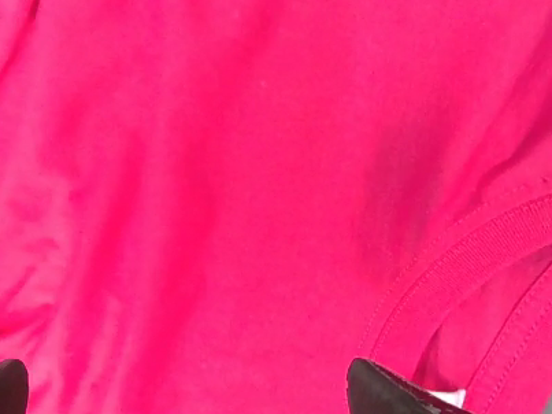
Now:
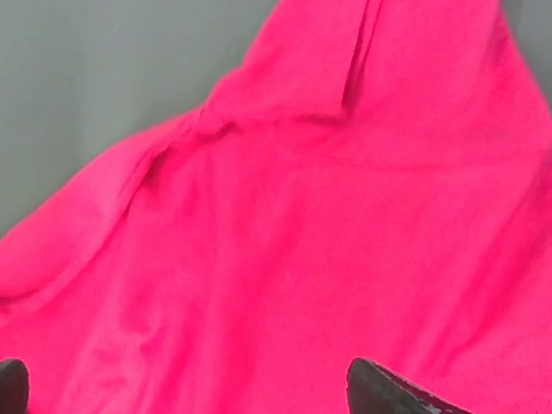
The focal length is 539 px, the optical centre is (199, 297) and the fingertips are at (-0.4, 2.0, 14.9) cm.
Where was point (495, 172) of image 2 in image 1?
out of view
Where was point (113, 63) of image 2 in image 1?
out of view
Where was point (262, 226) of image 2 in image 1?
[226, 12]
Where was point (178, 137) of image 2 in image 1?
out of view
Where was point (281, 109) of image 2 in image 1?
out of view
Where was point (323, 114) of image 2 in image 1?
out of view
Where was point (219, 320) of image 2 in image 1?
[171, 148]
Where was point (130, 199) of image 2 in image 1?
out of view
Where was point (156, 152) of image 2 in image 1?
out of view
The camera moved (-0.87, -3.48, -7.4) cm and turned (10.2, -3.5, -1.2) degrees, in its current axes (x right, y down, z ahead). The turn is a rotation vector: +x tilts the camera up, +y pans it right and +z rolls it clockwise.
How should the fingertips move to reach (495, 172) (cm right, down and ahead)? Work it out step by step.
In image 1: out of view, so can't triangulate
Depth by eye ≈ 24.8 cm
Right of the camera ≈ 13.8 cm
Down from the camera ≈ -5.9 cm
Offset = (right, down, depth) − fingertips = (13.8, -5.9, 24.8) − (-0.4, 2.0, 14.9) = (14.2, -7.9, 9.9) cm
Is that point where the fingertips would close? no
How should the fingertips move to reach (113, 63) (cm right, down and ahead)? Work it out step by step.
In image 1: out of view, so can't triangulate
Depth by eye ≈ 33.2 cm
Right of the camera = (x − centre x) × depth ÷ focal length = (113 − 199) × 33.2 ÷ 539 = -5.3 cm
Down from the camera = (y − centre y) × depth ÷ focal length = (63 − 297) × 33.2 ÷ 539 = -14.4 cm
Offset = (right, down, depth) − fingertips = (-5.3, -14.4, 33.2) − (-0.4, 2.0, 14.9) = (-4.9, -16.4, 18.3) cm
Is that point where the fingertips would close? no
